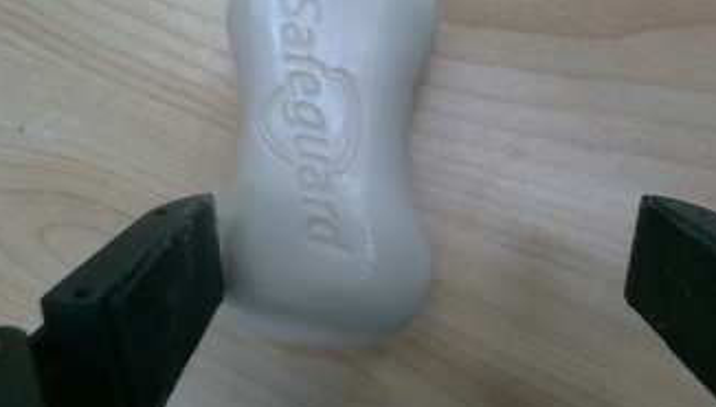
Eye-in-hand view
Operator: Depth estimate for the spot at pixel (633,86), please.
Robot: Depth: 12.3 centimeters.
Operator: From where this photo was taken, how far away is the spot at pixel (12,148)?
Robot: The camera is 14.0 centimeters from the spot at pixel (12,148).
Operator: What distance separates the soap at pixel (332,148) from the spot at pixel (605,375)?
Robot: Roughly 8.8 centimeters.
Operator: Quick check: how far is the spot at pixel (438,366) from the spot at pixel (12,148)?
Robot: Close to 13.2 centimeters.
Operator: How far is the spot at pixel (532,298) away from the spot at pixel (106,225)?
Robot: I get 11.6 centimeters.
Operator: The spot at pixel (128,399) and the spot at pixel (633,86): distance?
Robot: My estimate is 13.3 centimeters.
